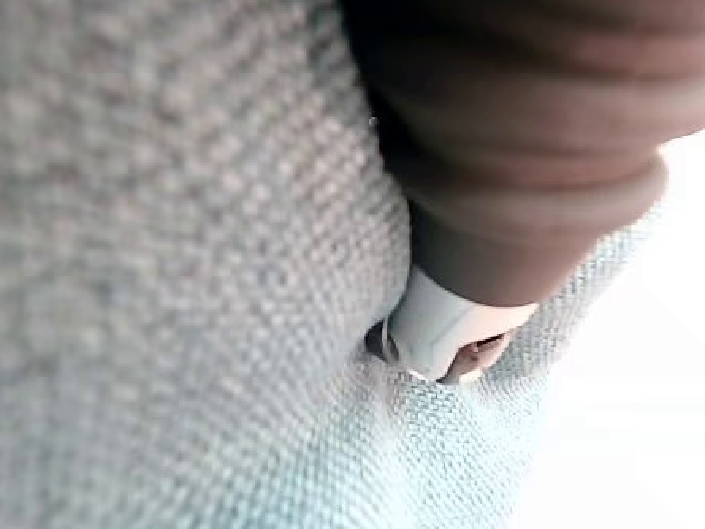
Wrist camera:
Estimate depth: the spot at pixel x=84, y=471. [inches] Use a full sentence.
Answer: The distance from the camera to the spot at pixel x=84, y=471 is 2.4 inches.
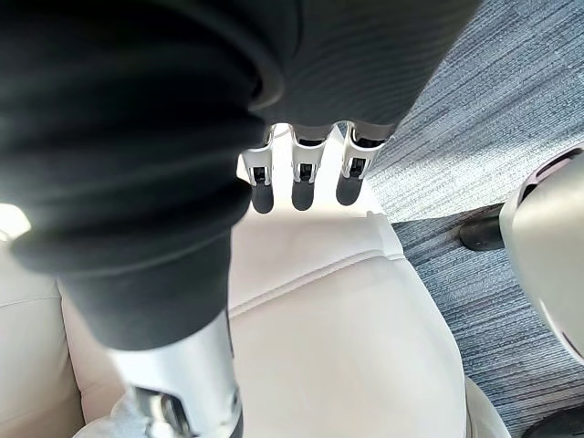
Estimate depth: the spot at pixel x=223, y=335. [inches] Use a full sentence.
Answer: The distance from the camera to the spot at pixel x=223, y=335 is 3.1 inches.
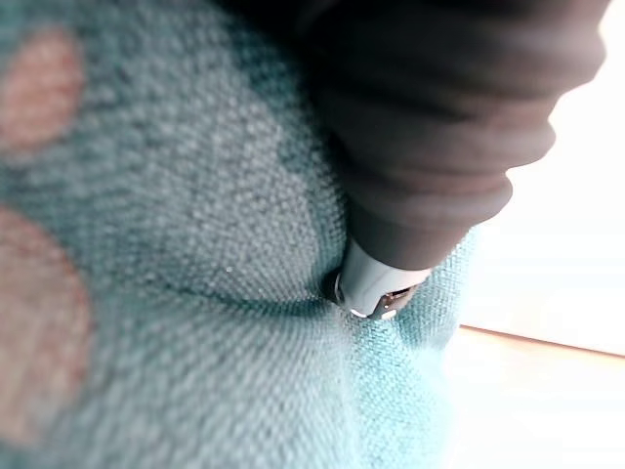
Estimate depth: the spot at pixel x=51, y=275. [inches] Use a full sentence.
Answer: The distance from the camera to the spot at pixel x=51, y=275 is 2.3 inches.
